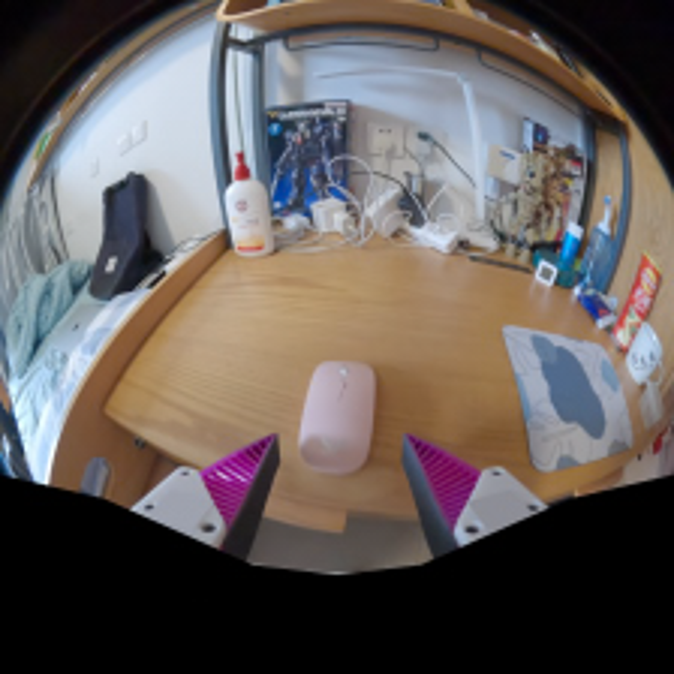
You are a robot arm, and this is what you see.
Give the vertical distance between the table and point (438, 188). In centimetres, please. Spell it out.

Ten centimetres

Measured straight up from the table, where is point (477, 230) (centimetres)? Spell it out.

Three centimetres

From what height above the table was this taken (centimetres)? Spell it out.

Twenty-two centimetres

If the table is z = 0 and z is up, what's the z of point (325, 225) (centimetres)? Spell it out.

Two centimetres

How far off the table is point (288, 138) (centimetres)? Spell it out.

Twenty-two centimetres

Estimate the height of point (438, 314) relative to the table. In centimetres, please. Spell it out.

Zero centimetres

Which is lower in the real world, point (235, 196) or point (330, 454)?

Point (330, 454)

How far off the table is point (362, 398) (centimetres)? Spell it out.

Two centimetres

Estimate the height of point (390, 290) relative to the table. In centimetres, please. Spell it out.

Zero centimetres

